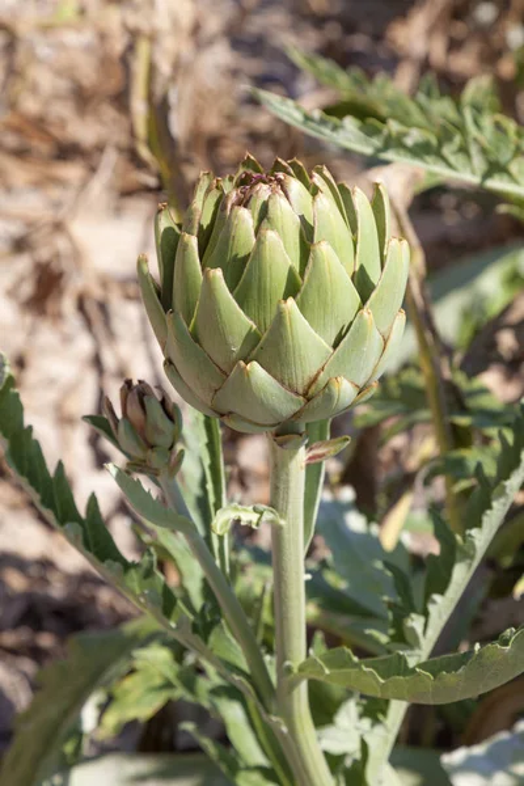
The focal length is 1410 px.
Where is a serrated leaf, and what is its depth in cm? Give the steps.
Pixel: (148, 503)
Opposite edges: (108, 468), (189, 532)
Span in the image = √((189 - 108)² + (532 - 468)²) = 103 px
Physical span ≈ 3.7 cm
Depth = focal length · physical span / span in the image = 1410 · 3.7 / 103 = 50.7 cm
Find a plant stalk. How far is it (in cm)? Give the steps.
Pixel: (224, 599)
Opposite edges: (164, 476), (271, 709)
Span in the image = √((271 - 164)² + (709 - 476)²) = 256 px
Physical span ≈ 10.2 cm
Depth = focal length · physical span / span in the image = 1410 · 10.2 / 256 = 56.2 cm
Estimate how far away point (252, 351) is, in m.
0.47
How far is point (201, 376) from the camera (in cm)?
47.8
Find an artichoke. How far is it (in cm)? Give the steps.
Pixel: (278, 295)
Opposite edges: (207, 413), (343, 185)
Span in the image = √((343 - 207)² + (413 - 185)²) = 265 px
Physical span ≈ 8.9 cm
Depth = focal length · physical span / span in the image = 1410 · 8.9 / 265 = 47.4 cm
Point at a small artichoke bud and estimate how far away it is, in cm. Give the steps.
Pixel: (147, 429)
Opposite edges: (125, 381), (170, 474)
Span in the image = √((170 - 125)² + (474 - 381)²) = 103 px
Physical span ≈ 3.9 cm
Depth = focal length · physical span / span in the image = 1410 · 3.9 / 103 = 53.4 cm
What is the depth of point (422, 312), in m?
0.78
